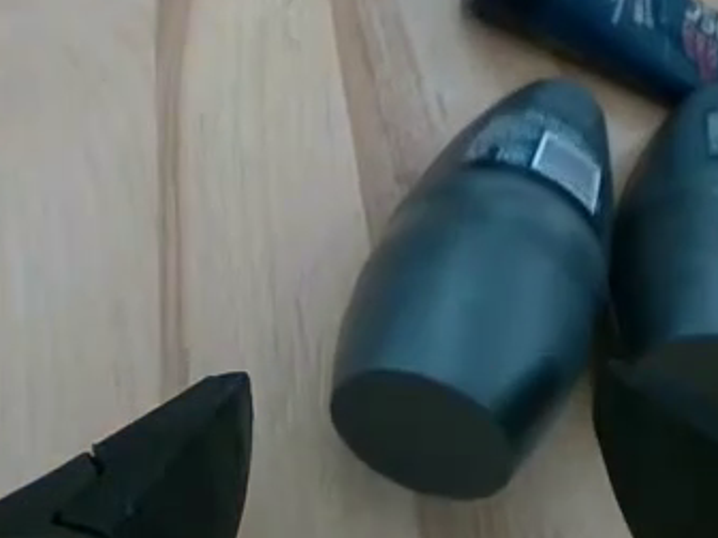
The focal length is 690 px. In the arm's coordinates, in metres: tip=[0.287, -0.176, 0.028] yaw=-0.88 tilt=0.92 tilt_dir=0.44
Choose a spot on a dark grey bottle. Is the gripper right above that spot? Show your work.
Dark grey bottle: pixel (477, 293)
Going straight down, the gripper lands at: (422, 385)
Error right in the image ≈ 0.008 m
Error up in the image ≈ 0.014 m
Image right, in the arm's axes = (cos(yaw), sin(yaw)) = (cos(-0.88), sin(-0.88)) = (0.637, -0.771)
Image up, in the arm's axes = (-sin(yaw), cos(yaw)) = (0.771, 0.637)
Move = error right * image right + error up * image up = 0.008 * (0.637, -0.771) + 0.014 * (0.771, 0.637) = (0.016, 0.003) m
New position = tip + move = (0.287, -0.176) + (0.016, 0.003) = (0.303, -0.173) m
Distance to move = sqrt(0.016^2 + 0.003^2) = 0.016 m
Lined up (within 0.02 m)? 0.016 < 0.02, so yes
